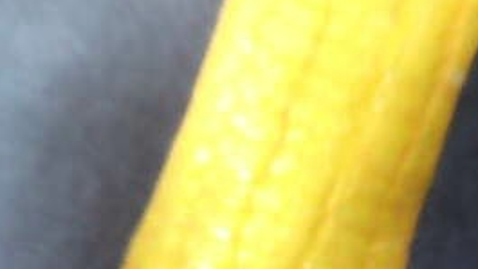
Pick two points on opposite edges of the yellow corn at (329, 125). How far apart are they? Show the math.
Physical span: about 3.5 cm
Endpoints: (197, 81), (435, 160)
Apparent span = sqrt((435 - 197)^2 + (160 - 81)^2) = 251 px
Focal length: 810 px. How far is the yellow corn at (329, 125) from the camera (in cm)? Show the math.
Depth = focal length * physical span / apparent span = 810 * 3.5 / 251 = 11.3 cm
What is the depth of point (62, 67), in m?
0.150
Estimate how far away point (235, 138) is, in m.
0.109
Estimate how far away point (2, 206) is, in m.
0.146
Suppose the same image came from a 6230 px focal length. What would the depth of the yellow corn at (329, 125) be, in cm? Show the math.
Depth = focal length * physical span / apparent span = 6230 * 3.5 / 251 = 86.9 cm
